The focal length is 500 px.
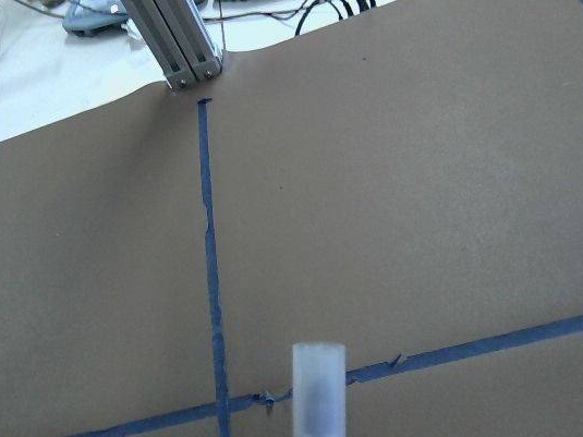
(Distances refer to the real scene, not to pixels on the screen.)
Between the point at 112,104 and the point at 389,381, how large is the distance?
1.548 ft

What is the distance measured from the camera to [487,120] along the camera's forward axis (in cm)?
44.8

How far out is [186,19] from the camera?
0.522m

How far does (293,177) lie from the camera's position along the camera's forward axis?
474 mm

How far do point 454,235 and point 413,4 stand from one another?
11.81 inches

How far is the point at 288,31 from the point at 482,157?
445mm

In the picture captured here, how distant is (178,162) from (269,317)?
8.46 inches

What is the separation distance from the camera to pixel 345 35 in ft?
1.856

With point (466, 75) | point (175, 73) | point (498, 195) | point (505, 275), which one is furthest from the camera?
point (175, 73)

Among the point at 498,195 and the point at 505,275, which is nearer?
the point at 505,275

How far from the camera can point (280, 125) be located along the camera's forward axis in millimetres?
517

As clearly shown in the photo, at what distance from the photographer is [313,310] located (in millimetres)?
394

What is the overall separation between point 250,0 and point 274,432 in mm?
715

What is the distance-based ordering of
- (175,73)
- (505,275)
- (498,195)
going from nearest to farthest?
(505,275) < (498,195) < (175,73)

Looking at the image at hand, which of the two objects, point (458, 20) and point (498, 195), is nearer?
point (498, 195)

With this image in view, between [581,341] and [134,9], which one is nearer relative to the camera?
[581,341]

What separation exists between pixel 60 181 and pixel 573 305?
20.27 inches

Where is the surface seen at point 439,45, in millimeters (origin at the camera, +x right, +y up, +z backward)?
(150, 176, -516)

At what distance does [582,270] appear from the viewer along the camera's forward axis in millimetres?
354

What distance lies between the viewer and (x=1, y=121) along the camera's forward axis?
0.866 metres

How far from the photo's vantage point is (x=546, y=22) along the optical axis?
0.492 meters

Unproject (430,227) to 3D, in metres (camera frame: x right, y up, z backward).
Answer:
(0.111, -0.007, -0.406)

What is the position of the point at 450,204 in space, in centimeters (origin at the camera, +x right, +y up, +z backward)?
(12.9, 1.1, -41.2)
